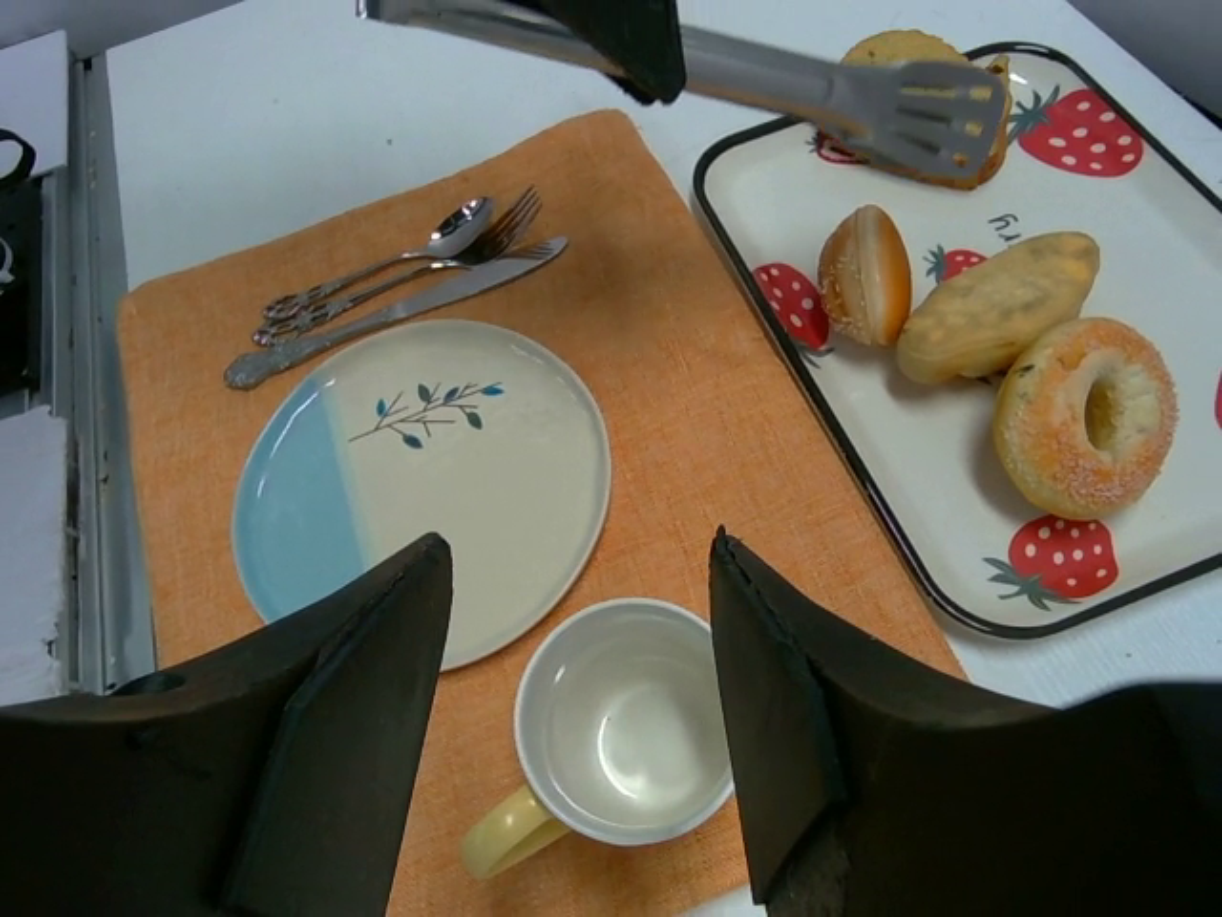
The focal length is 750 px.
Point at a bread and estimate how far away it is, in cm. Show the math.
Position in the image: (863, 258)
Edges: (818, 275), (909, 275)
Apparent size = 909 - 818 = 91 px
Physical size ≈ 4.7 cm
Depth = focal length * physical size / apparent size = 750 * 4.7 / 91 = 38.7 cm
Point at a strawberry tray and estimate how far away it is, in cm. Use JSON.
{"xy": [1016, 572], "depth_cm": 35.6}
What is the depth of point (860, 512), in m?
0.365
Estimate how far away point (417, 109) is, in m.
0.563
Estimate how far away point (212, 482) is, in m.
0.427
